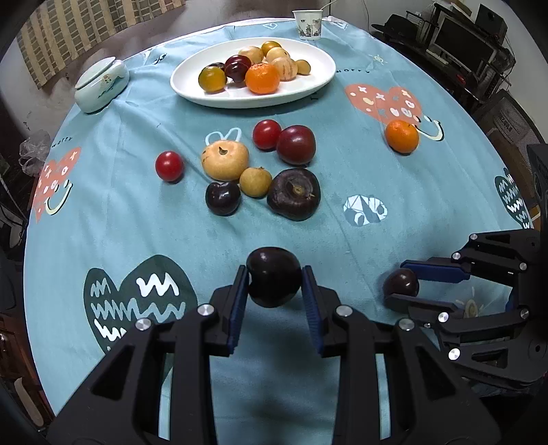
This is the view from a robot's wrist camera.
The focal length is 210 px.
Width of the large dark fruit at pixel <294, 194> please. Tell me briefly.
Something like 0.044 metres.
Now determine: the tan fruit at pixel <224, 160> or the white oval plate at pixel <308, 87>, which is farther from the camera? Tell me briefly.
the white oval plate
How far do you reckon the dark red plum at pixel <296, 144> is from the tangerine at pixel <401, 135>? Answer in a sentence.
I get 0.132 metres.
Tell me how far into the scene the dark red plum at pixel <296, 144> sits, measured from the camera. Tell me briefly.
Maybe 0.183 metres.
